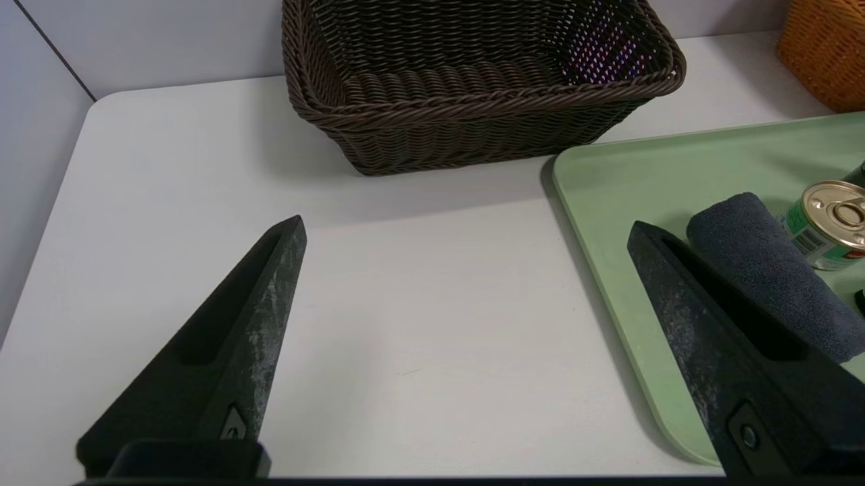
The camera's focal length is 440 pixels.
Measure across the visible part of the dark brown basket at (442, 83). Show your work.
Physical span ≈ 28.0 cm
Opposite edges: (288, 87), (678, 87)
Span in pixels = 678 - 288 = 390 px
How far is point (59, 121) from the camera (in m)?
0.40
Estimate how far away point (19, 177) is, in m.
0.35
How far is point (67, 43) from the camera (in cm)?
39.8
